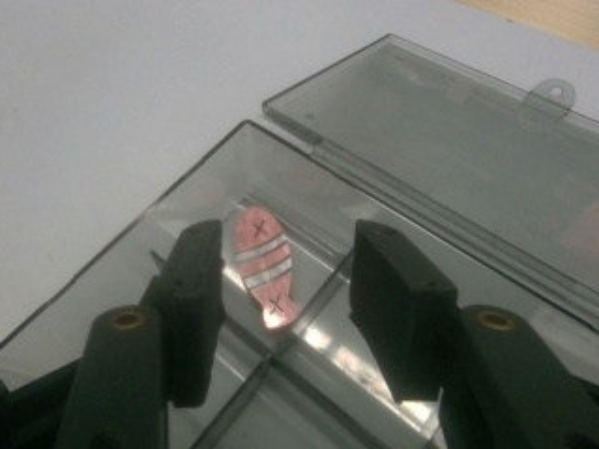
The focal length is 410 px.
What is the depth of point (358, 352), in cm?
15.5
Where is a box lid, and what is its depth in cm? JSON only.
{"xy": [465, 159], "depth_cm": 19.5}
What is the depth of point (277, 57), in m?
0.24
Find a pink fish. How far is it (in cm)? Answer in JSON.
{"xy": [264, 268], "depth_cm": 17.0}
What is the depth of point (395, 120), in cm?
20.9
